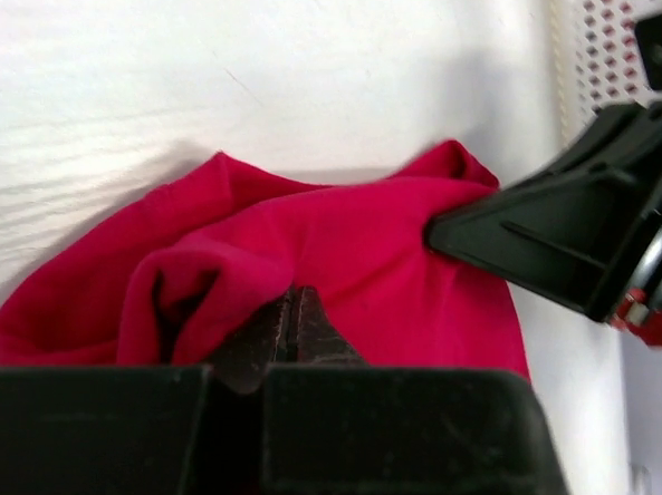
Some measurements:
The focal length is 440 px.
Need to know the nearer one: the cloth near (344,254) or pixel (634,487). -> The cloth near (344,254).
